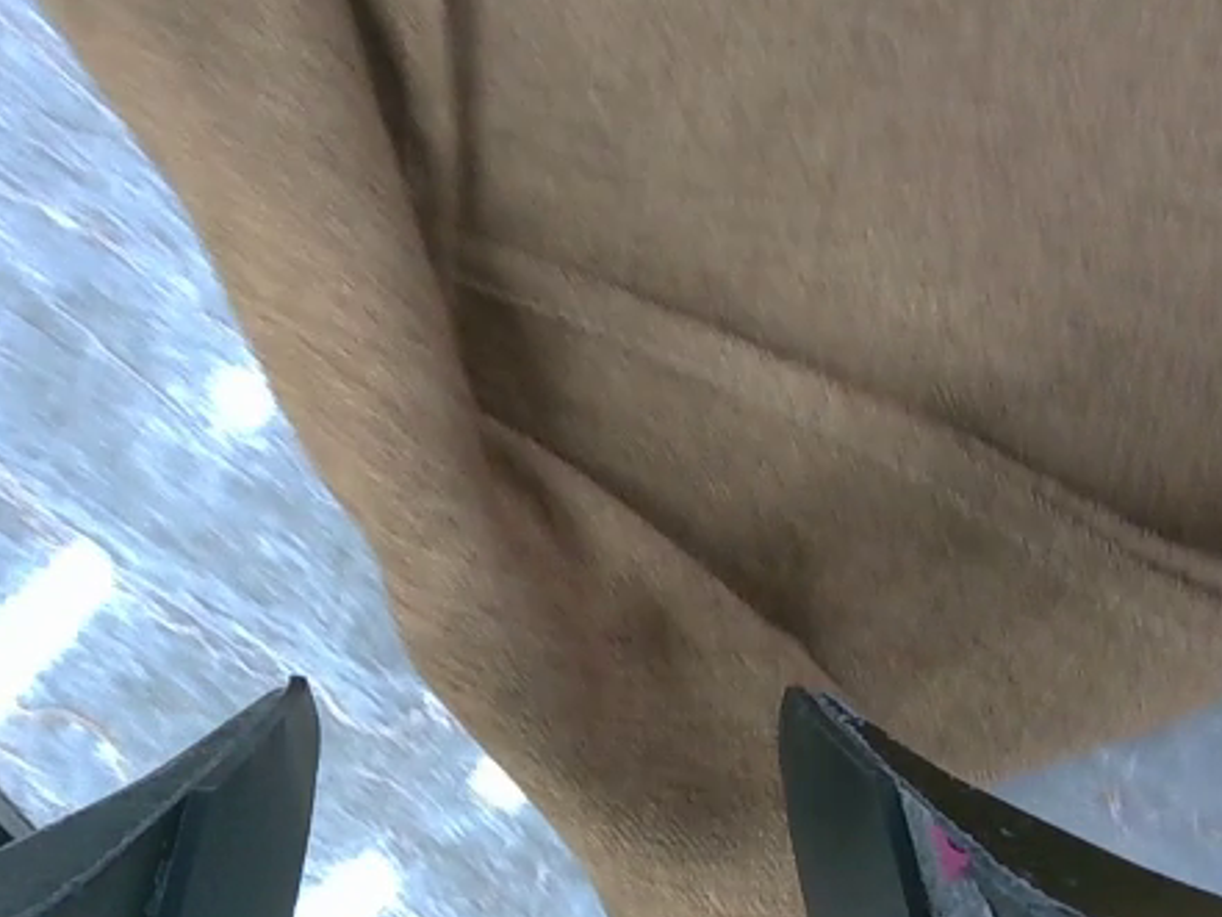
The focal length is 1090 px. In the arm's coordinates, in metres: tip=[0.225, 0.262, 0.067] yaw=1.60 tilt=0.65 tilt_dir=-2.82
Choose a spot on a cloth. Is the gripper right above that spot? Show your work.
Cloth: pixel (901, 303)
Going straight down, the gripper lands at: (596, 632)
Offset right in the image ≈ 0.048 m
Offset up in the image ≈ 0.055 m
Image right, in the arm's axes = (cos(yaw), sin(yaw)) = (cos(1.60), sin(1.60)) = (-0.029, 1.000)
Image up, in the arm's axes = (-sin(yaw), cos(yaw)) = (-1.000, -0.029)
Move = offset right · image right + offset up · image up = 0.048 · (-0.029, 1.000) + 0.055 · (-1.000, -0.029) = (-0.056, 0.046) m
New position = tip + move = (0.225, 0.262) + (-0.056, 0.046) = (0.169, 0.308) m
Length of the move = √((-0.056)² + 0.046²) = 0.072 m
Lined up (within 0.02 m)? 0.072 ≥ 0.02, so no
